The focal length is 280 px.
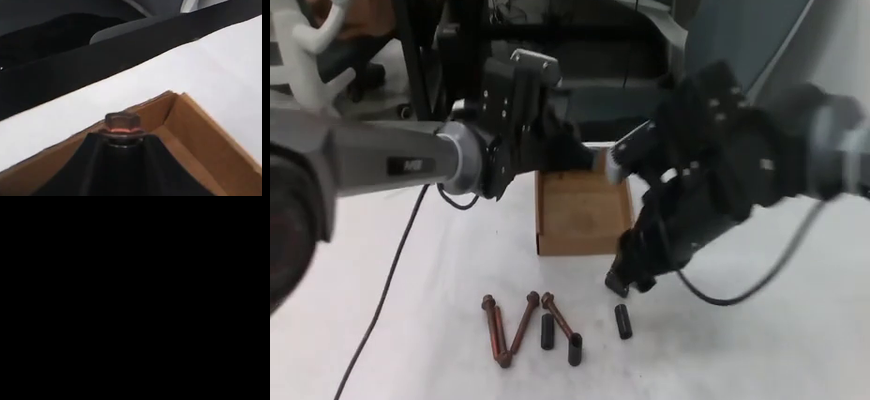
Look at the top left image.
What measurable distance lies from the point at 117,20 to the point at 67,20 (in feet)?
0.465

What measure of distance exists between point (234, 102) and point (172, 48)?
0.308 feet

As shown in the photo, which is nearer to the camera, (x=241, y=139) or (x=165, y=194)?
(x=165, y=194)

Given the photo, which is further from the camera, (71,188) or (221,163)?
(221,163)

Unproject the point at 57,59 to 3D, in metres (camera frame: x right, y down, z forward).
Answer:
(-0.078, -0.041, 0.288)

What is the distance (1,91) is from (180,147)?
167 millimetres

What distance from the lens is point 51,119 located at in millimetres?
238

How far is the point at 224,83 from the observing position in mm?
299

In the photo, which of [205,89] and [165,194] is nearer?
[165,194]

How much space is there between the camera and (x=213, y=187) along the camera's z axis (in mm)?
220

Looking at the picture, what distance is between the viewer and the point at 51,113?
0.795 feet

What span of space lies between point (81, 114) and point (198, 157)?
10.6 centimetres

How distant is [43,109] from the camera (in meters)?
0.243

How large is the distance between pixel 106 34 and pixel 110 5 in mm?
507

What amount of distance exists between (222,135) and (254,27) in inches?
9.19

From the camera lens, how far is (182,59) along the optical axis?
1.031 ft

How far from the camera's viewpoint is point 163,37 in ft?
1.107

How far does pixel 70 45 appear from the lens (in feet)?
2.283

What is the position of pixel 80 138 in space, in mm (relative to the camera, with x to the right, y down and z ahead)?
(-34, 28, 190)

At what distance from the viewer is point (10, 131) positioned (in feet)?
0.737

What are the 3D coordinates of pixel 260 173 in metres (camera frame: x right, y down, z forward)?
(0.084, 0.049, 0.189)

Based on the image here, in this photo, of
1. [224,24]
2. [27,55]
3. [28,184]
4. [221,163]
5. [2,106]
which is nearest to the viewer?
[28,184]

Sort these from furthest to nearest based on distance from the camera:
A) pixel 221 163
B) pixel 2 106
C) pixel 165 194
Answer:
pixel 2 106
pixel 221 163
pixel 165 194
